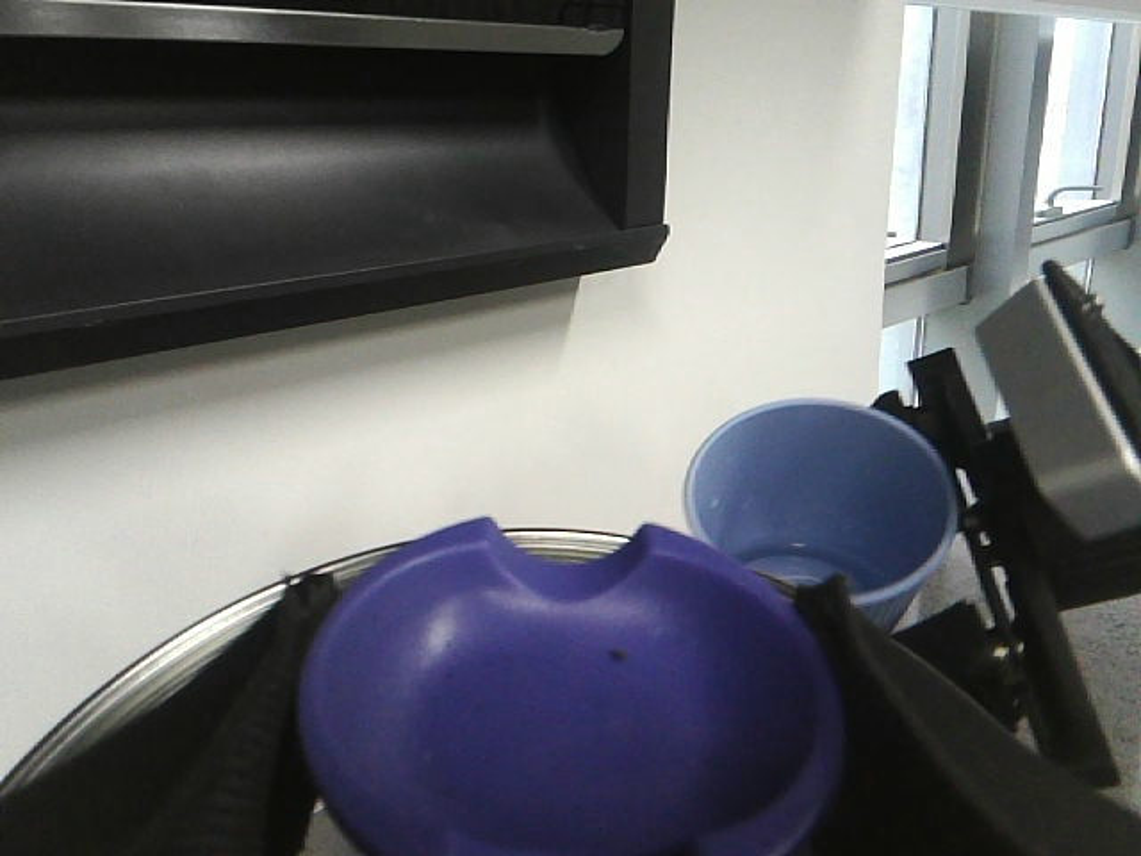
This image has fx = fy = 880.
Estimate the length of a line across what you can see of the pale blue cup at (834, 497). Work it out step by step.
Actual size ≈ 9.0 cm
Edges: (707, 439), (950, 551)
Apparent size = sqrt((950 - 707)^2 + (551 - 439)^2) = 268 px
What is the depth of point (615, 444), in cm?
63.4
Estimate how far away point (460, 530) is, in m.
0.10
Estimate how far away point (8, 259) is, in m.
0.32
